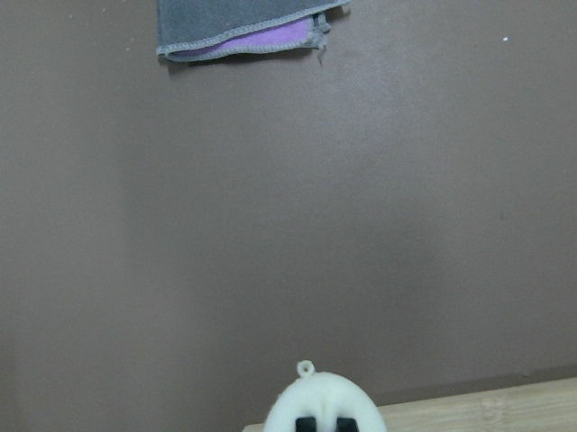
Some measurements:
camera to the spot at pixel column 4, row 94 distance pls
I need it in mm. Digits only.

318

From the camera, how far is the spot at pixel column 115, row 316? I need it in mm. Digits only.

282

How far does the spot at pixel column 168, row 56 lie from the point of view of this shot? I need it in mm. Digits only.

297

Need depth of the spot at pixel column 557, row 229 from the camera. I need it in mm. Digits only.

262

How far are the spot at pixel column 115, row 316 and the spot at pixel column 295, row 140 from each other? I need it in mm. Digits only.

171

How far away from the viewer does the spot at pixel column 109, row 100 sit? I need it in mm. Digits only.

308

